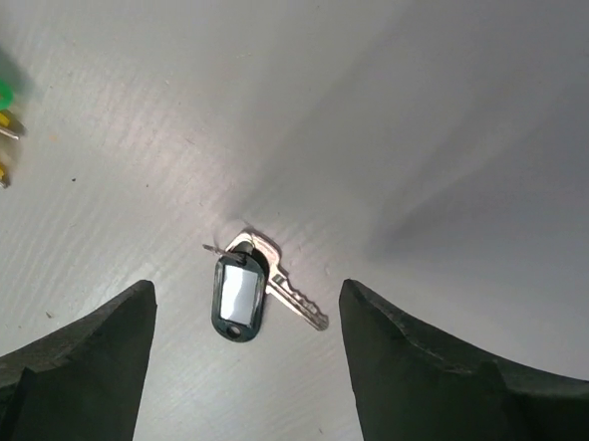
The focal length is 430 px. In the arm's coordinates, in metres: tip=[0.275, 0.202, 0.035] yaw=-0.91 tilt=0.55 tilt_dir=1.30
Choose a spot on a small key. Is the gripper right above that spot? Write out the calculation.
Small key: pixel (278, 288)
Going straight down, the gripper lands at: (270, 251)
Offset right in the picture ≈ 0.004 m
Offset up in the picture ≈ -0.016 m
Picture right, in the arm's axes = (cos(yaw), sin(yaw)) = (cos(-0.91), sin(-0.91)) = (0.614, -0.790)
Picture up, in the arm's axes = (-sin(yaw), cos(yaw)) = (0.790, 0.614)
Move = offset right * picture right + offset up * picture up = 0.004 * (0.614, -0.790) + (-0.016) * (0.790, 0.614) = (-0.010, -0.013) m
Goal = tip + move = (0.275, 0.202) + (-0.010, -0.013) = (0.265, 0.189) m
Distance to move = sqrt((-0.010)^2 + (-0.013)^2) = 0.016 m
Lined up (within 0.02 m)? 0.016 < 0.02, so yes
